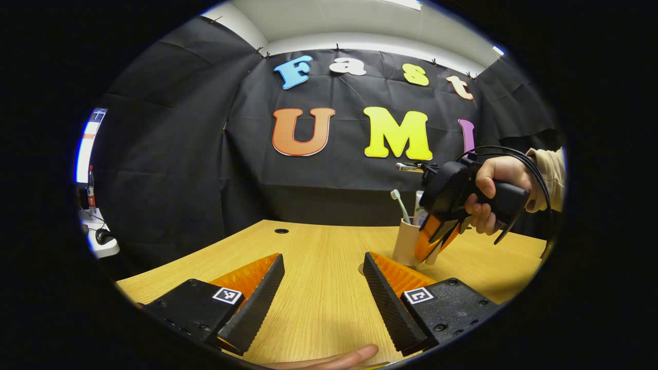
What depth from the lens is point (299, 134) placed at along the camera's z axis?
0.70 metres

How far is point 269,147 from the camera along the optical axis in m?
0.69

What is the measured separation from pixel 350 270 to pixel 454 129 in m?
0.94

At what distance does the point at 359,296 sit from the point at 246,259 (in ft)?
0.83

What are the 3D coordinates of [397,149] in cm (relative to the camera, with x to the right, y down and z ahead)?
(33.0, -20.6, 69.4)

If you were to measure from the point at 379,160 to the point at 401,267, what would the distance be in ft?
2.13

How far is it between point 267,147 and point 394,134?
0.59 metres

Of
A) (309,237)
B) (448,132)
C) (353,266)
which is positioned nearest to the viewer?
(353,266)

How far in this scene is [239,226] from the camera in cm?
66.0

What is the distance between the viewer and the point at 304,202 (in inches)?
27.18

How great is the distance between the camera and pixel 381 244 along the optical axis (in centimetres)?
46.5

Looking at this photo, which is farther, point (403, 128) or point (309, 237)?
point (403, 128)

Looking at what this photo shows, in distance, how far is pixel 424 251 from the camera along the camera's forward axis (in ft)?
0.74

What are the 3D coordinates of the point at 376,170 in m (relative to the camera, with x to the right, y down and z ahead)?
(0.218, -0.089, 0.691)

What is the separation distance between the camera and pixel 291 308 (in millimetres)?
171

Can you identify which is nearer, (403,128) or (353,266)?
(353,266)

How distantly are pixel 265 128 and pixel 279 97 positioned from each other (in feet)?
0.74

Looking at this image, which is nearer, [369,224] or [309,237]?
[309,237]

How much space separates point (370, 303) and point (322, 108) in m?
0.83

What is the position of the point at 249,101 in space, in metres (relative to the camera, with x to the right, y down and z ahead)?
(-0.396, -0.507, 0.668)

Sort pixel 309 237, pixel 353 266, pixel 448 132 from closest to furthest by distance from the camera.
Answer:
pixel 353 266
pixel 309 237
pixel 448 132

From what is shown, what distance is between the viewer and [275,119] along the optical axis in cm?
70.7

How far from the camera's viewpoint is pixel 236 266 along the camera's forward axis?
10.29 inches
